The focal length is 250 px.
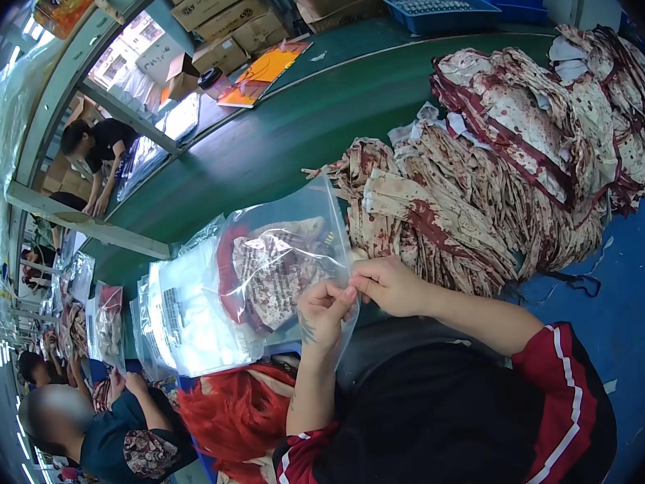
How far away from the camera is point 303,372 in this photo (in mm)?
343

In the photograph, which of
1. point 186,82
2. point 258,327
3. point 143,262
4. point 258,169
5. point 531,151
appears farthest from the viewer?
point 186,82

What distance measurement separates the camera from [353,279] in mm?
336

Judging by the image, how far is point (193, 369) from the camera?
0.529 metres

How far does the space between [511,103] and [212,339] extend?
787 mm

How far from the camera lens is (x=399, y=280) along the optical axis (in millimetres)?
307

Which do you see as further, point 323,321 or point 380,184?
point 380,184

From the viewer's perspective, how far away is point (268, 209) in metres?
0.489

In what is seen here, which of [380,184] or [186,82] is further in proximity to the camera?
[186,82]

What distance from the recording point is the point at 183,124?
857 mm

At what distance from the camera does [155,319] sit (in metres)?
0.622

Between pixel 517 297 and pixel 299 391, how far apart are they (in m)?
1.137

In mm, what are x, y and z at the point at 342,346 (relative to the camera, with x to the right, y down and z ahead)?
(29, 155, 350)

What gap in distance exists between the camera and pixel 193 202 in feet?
2.311

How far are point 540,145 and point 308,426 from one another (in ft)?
2.042

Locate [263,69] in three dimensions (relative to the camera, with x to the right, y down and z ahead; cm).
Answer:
(-23.4, -68.6, 80.8)

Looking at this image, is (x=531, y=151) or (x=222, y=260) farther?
(x=222, y=260)

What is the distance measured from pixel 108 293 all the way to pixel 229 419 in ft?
2.321

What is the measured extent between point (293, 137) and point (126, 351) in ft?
3.176

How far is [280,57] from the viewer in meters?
0.792

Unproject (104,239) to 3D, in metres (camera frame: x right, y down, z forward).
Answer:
(-0.557, -0.010, 0.460)

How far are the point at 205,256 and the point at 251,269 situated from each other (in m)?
0.201

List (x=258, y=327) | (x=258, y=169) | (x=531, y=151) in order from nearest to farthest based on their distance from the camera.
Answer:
(x=531, y=151) < (x=258, y=327) < (x=258, y=169)
